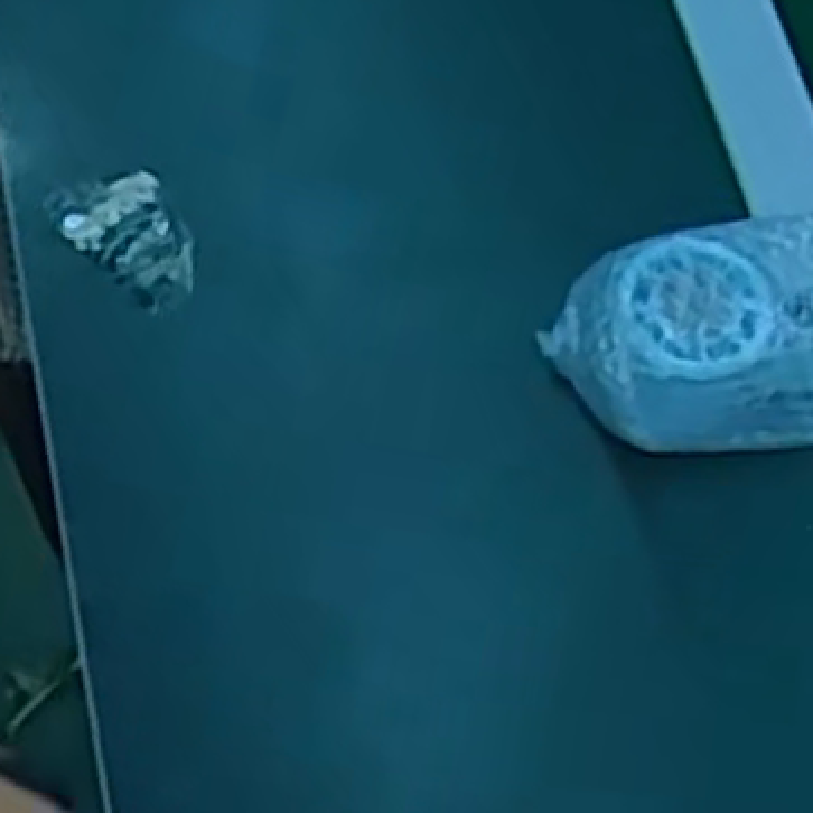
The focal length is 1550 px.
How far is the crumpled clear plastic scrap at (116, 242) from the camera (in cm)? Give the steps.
Edges: (92, 180), (165, 308)
Physical span ~ 6.3 cm
Span in the image = sqrt((165 - 92)**2 + (308 - 180)**2) = 147 px
Depth = focal length * physical span / span in the image = 1550 * 6.3 / 147 = 66.4 cm
